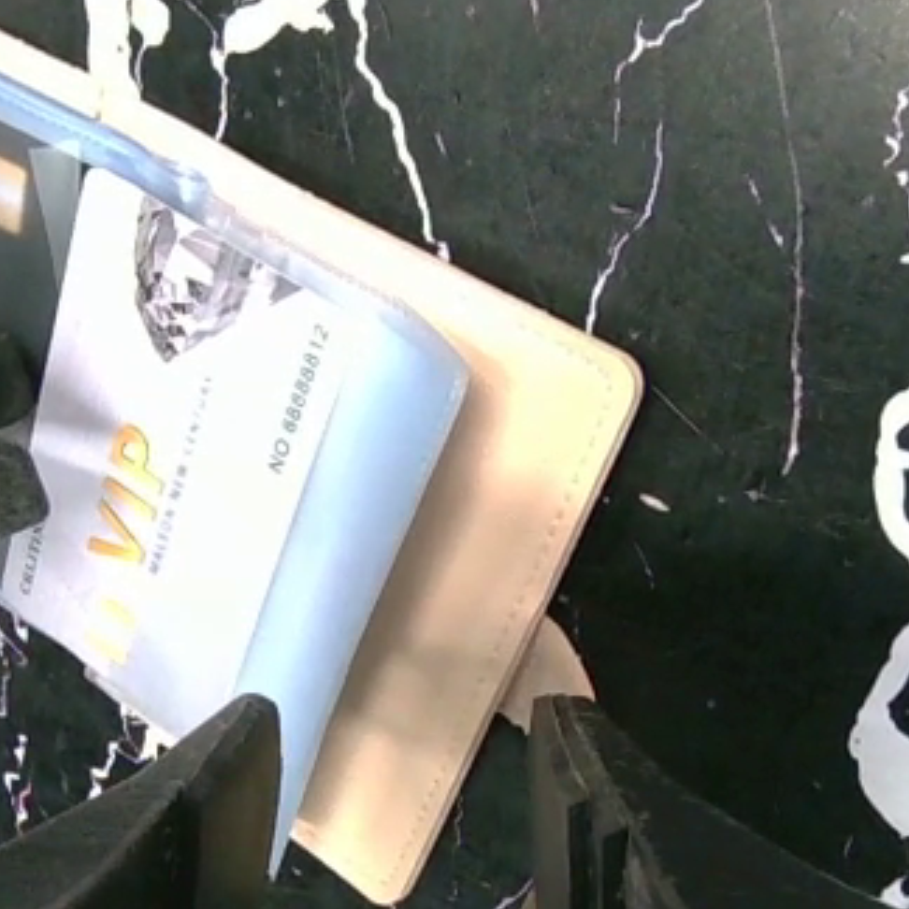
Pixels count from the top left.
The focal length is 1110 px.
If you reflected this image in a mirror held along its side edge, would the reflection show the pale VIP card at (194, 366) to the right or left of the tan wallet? Right.
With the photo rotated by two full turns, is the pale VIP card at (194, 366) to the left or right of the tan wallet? Left.
